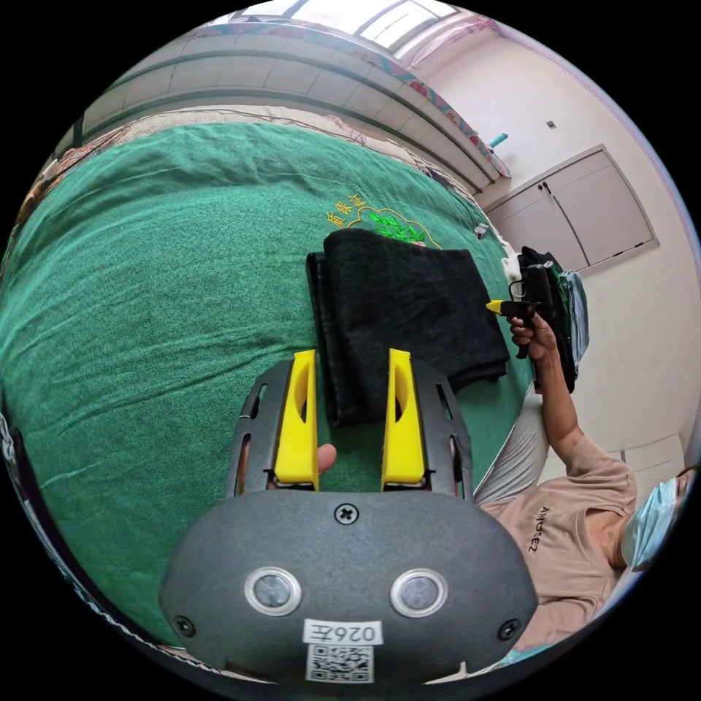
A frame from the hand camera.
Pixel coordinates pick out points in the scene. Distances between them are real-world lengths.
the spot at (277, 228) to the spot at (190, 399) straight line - 7.6 inches
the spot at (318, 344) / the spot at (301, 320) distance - 1.1 inches
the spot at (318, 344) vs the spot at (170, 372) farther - the spot at (318, 344)
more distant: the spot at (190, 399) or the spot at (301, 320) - the spot at (301, 320)
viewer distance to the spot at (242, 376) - 5.9 inches
